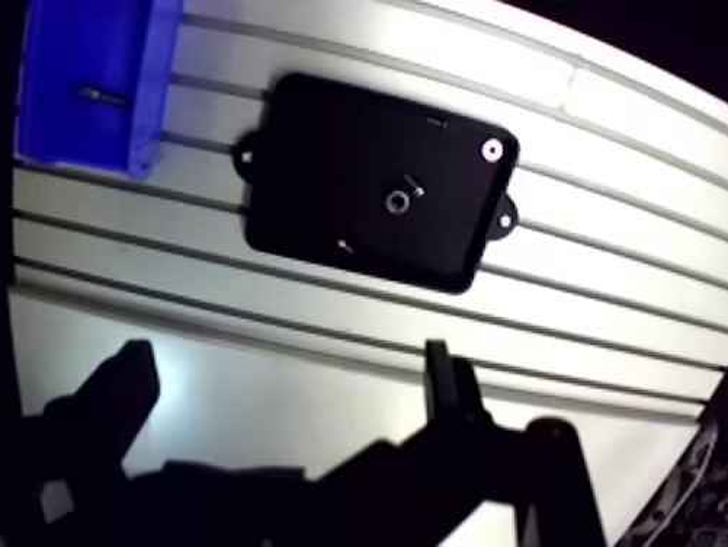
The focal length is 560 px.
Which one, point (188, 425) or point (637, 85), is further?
point (188, 425)

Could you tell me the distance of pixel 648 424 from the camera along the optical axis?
0.569m

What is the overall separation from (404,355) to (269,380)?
13.4cm

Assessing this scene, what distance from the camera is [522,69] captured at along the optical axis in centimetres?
41.7

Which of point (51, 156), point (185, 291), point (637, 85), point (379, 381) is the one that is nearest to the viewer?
point (51, 156)

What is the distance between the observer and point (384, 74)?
42.1 centimetres

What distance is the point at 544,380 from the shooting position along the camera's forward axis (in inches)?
21.67

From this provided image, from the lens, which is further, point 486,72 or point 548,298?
point 548,298

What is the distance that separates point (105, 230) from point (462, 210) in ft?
1.059

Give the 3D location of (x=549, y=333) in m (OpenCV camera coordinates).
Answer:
(0.184, 0.059, 0.529)

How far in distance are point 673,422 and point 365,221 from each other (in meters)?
0.441

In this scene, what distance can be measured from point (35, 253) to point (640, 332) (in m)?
0.616

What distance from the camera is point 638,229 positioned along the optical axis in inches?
18.80

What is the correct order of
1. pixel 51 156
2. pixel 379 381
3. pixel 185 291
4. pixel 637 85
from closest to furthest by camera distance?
pixel 51 156
pixel 637 85
pixel 185 291
pixel 379 381

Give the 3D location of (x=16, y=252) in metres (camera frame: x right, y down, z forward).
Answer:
(-0.347, -0.023, 0.477)

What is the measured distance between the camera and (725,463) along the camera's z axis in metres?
1.861

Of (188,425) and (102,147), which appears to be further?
(188,425)

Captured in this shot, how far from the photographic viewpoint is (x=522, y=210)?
0.471 meters

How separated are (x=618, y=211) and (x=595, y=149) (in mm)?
66

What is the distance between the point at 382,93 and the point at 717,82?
3.894 feet

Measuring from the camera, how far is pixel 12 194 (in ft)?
1.476

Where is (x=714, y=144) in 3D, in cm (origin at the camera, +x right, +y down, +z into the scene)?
(32.8, -12.4, 43.9)

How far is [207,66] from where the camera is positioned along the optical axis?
0.413 meters
